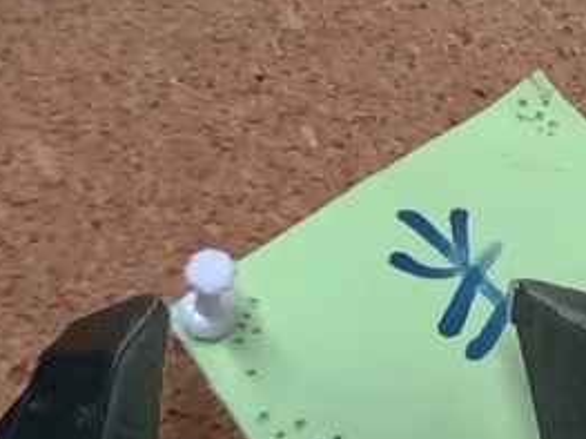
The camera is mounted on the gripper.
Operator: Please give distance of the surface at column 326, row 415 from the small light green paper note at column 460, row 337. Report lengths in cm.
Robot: ~2 centimetres
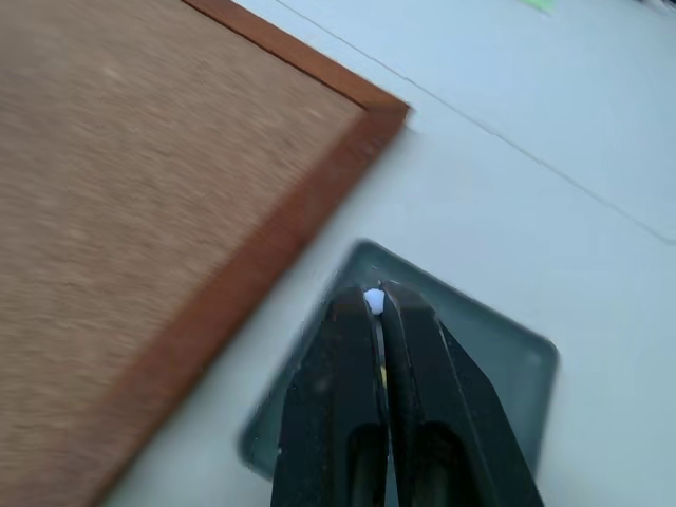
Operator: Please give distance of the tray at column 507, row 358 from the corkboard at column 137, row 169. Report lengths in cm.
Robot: ~16 centimetres
